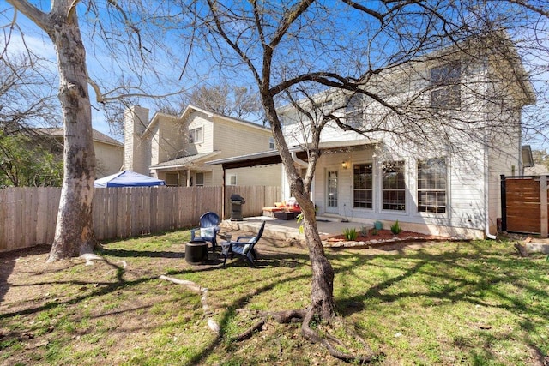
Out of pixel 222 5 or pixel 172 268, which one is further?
pixel 172 268

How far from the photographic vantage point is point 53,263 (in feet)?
18.4

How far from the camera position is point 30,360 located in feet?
8.57

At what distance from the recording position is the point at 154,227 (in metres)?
9.81

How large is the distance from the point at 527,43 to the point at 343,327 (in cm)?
389

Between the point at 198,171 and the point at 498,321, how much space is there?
15.4m

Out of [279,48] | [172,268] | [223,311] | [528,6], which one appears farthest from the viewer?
[172,268]

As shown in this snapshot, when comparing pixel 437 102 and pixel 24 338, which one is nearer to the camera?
pixel 24 338

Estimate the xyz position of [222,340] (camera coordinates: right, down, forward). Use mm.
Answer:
(-565, 1717, 2906)

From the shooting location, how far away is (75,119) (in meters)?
6.00

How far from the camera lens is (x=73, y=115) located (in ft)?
19.6

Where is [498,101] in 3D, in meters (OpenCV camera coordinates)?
(3.36, -1.22, 4.01)

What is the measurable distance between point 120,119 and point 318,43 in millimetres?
6837

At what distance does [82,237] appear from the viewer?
6.17 m

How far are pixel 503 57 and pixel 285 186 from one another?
1024 centimetres

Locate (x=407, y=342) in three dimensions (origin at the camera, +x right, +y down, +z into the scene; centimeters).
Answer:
(144, 172, 289)

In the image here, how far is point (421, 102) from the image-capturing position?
4855 mm

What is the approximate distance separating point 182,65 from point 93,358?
4.46m

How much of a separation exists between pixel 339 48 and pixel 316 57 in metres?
0.47

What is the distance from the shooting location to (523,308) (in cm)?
371

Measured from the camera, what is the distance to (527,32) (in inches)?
118

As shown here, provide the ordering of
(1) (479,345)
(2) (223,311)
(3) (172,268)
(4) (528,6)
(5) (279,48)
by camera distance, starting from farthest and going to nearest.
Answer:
(3) (172,268) > (5) (279,48) > (2) (223,311) > (1) (479,345) > (4) (528,6)

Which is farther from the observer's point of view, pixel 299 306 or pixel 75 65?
pixel 75 65
